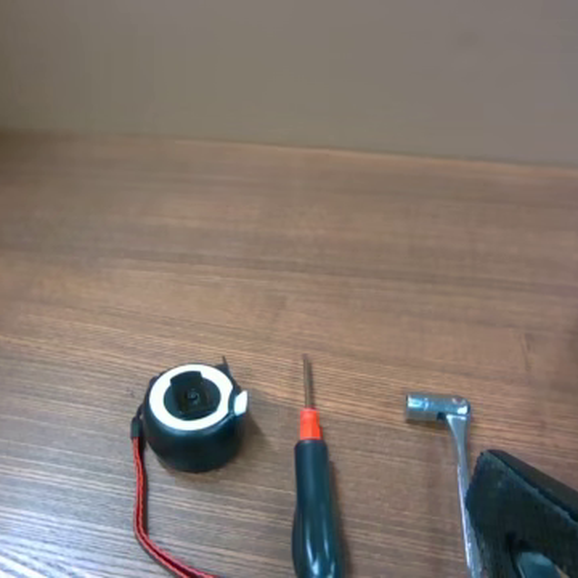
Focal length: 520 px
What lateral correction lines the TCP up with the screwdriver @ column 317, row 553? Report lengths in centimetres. From here, 3.8 centimetres to the right.
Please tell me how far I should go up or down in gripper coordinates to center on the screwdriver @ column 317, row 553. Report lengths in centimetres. Go 12.5 centimetres down.
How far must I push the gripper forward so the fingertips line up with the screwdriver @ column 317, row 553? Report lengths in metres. The screwdriver @ column 317, row 553 is 0.078 metres ahead.
